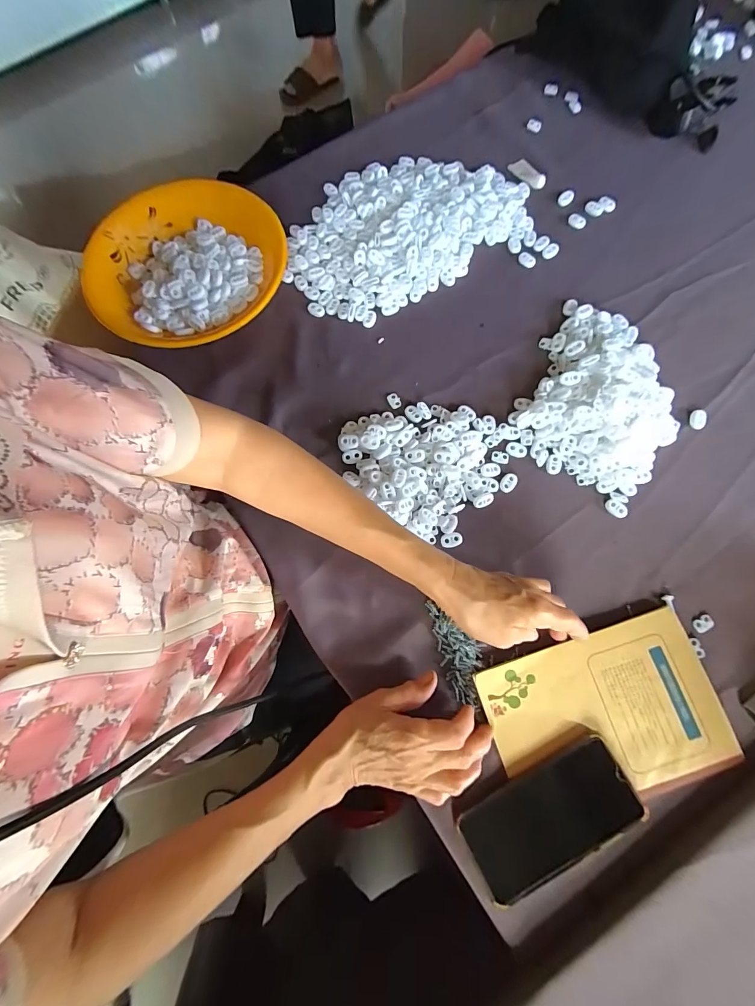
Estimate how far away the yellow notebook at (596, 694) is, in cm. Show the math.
Edges: (500, 758), (711, 681)
Actual size: about 21.0 cm
Apparent size = sqrt((711 - 500)^2 + (758 - 681)^2) = 225 px
Focal length: about 380 px
Depth = focal length * actual size / apparent size = 380 * 21.0 / 225 = 35.5 cm
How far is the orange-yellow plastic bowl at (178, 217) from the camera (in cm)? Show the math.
Edges: (82, 262), (286, 262)
Actual size: about 25.6 cm
Apparent size = 286 - 82 = 204 px
Depth = focal length * actual size / apparent size = 380 * 25.6 / 204 = 47.7 cm
